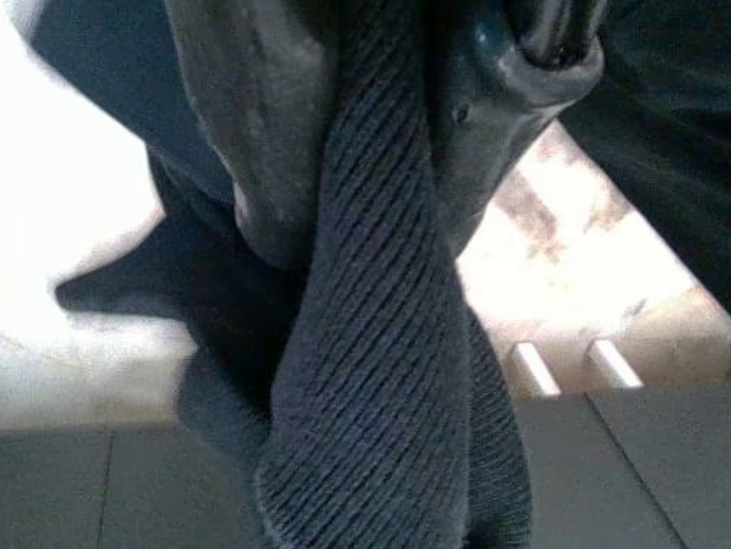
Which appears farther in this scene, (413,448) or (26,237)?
(26,237)

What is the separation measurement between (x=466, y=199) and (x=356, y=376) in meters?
0.024

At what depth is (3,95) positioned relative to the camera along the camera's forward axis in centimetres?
69.9

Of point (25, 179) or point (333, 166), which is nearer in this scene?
point (333, 166)

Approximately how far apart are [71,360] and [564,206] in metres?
0.938

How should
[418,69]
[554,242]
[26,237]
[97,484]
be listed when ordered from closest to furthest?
[418,69] → [97,484] → [26,237] → [554,242]

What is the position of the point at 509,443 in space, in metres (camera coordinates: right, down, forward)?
(0.020, 0.024, 0.080)

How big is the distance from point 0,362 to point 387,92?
3.713 ft

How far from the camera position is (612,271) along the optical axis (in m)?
1.204

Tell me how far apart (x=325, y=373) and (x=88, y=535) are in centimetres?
65.6

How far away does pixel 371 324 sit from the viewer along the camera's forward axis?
5.6cm

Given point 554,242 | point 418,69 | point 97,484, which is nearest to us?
point 418,69

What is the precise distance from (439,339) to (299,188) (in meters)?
0.022

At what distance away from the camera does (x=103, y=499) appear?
0.619 metres

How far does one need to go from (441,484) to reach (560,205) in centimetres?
106.2

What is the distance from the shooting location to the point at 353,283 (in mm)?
56

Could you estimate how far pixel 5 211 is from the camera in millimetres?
800

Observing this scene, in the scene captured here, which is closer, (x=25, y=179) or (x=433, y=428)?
(x=433, y=428)

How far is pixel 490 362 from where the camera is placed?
0.078 m

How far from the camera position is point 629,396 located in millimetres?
917

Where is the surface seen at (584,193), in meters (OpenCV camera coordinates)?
(0.394, -0.144, 1.047)

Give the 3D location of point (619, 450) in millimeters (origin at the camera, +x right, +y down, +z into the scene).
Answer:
(366, 255, 826)

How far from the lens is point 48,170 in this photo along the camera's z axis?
77.7 cm
